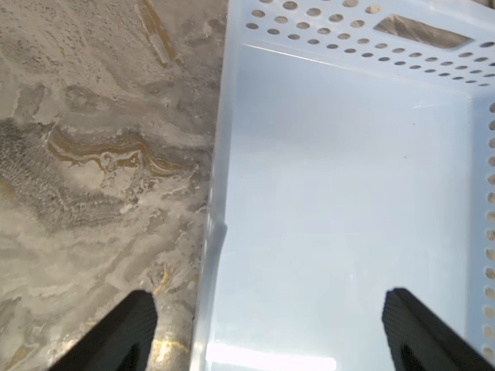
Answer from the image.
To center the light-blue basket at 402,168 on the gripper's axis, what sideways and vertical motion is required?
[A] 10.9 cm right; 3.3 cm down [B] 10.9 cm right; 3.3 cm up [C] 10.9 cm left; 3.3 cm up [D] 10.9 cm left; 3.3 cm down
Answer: [A] 10.9 cm right; 3.3 cm down
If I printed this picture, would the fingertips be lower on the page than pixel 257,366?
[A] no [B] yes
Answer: [A] no
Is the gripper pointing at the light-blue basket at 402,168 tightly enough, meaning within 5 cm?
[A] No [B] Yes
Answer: [A] No
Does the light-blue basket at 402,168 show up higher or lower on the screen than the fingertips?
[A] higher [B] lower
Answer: [A] higher
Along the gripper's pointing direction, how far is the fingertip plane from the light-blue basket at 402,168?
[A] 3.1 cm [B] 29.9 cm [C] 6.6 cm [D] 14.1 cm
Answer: [D] 14.1 cm
